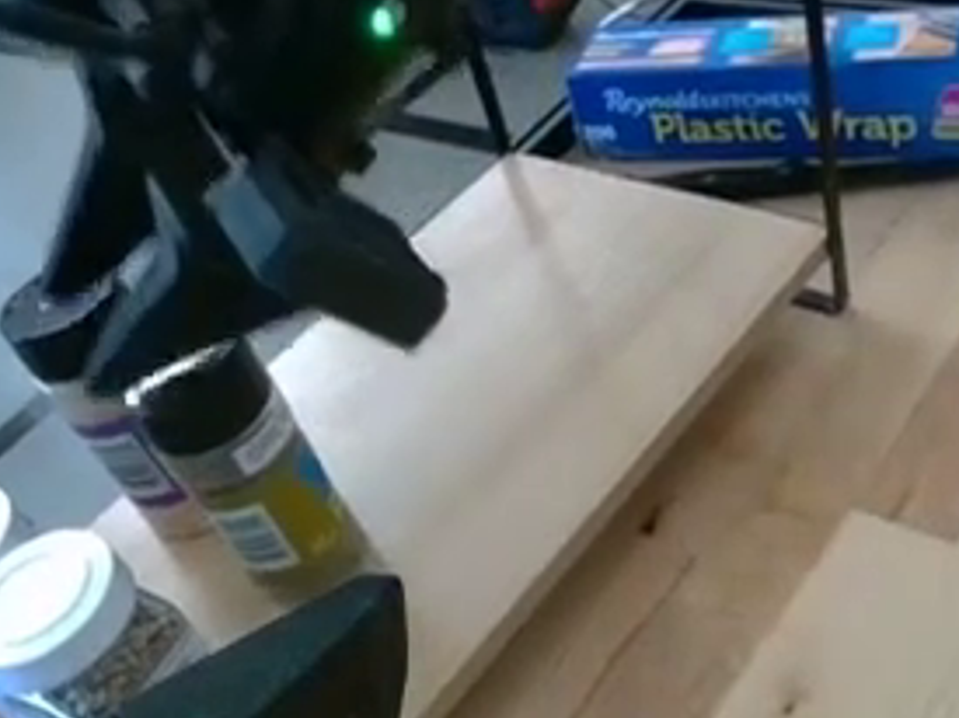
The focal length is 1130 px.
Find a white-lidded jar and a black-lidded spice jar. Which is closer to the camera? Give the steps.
White-lidded jar: pixel (68, 639), depth ≈ 28.7 cm
Black-lidded spice jar: pixel (224, 433), depth ≈ 35.7 cm
Compare the depths: 28.7 < 35.7
Answer: white-lidded jar
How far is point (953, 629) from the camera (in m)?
0.399
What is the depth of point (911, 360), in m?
0.495
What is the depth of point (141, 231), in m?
0.353
